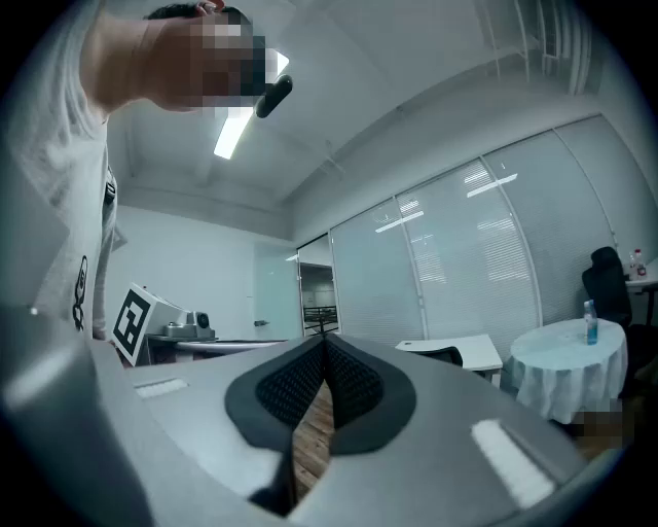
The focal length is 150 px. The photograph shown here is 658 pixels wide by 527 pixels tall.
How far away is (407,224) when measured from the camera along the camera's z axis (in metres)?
1.865

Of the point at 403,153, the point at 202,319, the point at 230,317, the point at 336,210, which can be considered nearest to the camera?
the point at 202,319

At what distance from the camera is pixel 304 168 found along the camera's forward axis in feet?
8.982

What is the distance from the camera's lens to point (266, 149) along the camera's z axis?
86.84 inches

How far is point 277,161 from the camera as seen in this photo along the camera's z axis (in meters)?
2.470

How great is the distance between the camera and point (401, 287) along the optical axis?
186.3cm

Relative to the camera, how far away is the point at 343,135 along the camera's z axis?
215.6cm

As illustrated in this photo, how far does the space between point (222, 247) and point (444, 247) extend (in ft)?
10.716

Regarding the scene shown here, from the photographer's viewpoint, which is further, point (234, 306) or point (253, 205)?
point (253, 205)

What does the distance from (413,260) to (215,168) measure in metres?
3.597

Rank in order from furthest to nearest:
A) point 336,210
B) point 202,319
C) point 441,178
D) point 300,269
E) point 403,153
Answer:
point 300,269 → point 336,210 → point 403,153 → point 441,178 → point 202,319

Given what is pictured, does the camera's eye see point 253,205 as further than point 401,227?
Yes

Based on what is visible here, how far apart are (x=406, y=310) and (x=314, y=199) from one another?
2.693 meters

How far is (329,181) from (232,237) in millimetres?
2111

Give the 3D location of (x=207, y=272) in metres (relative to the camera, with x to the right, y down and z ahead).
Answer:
(-1.962, 0.180, 2.114)

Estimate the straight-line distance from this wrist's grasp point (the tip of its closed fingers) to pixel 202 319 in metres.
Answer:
0.149

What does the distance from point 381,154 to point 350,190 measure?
79.3cm

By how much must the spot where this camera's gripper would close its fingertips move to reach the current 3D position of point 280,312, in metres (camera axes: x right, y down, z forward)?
(-0.931, 0.923, 2.691)

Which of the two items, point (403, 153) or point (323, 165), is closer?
point (403, 153)

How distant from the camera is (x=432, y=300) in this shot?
1586mm

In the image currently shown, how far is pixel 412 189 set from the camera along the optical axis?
182.7cm

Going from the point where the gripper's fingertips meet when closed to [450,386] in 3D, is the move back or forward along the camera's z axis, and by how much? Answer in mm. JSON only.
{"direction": "back", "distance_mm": 62}

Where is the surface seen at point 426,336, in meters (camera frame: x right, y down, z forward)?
(1.156, 0.898, 1.580)

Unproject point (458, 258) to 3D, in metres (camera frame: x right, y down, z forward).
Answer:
(1.406, -0.024, 1.419)

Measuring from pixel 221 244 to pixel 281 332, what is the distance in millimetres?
1918

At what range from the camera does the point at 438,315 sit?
1.513 m

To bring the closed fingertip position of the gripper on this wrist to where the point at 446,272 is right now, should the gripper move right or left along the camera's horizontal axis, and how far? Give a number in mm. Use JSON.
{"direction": "right", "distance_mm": 1320}
